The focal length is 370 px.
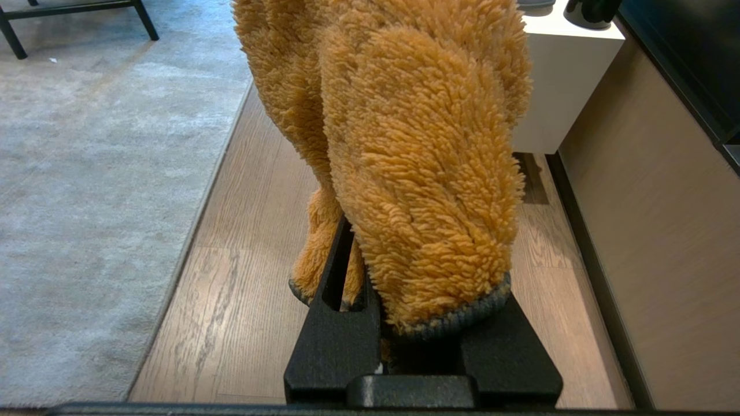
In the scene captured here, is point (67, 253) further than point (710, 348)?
Yes

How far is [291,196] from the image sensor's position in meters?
0.939

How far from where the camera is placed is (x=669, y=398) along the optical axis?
0.611 metres

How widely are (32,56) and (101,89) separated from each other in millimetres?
316

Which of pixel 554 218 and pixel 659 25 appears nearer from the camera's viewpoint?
pixel 659 25

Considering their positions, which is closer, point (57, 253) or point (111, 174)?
point (57, 253)

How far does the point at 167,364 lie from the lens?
685mm

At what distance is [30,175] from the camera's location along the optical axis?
36.39 inches

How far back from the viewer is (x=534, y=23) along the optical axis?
2.383 ft

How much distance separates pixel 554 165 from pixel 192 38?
4.227 feet

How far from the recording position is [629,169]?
28.81 inches

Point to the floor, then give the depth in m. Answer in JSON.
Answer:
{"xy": [249, 289], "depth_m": 0.784}

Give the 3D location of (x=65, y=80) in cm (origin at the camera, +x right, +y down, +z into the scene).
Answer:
(-95.0, -38.0, 115.5)

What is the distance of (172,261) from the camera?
804 mm

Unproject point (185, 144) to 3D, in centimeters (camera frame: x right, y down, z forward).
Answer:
(-50.5, -16.1, 101.9)

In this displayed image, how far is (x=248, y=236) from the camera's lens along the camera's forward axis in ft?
2.827

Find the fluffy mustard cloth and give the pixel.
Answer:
[415, 144]

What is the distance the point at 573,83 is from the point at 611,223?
1.001 feet

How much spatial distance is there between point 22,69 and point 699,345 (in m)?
1.832
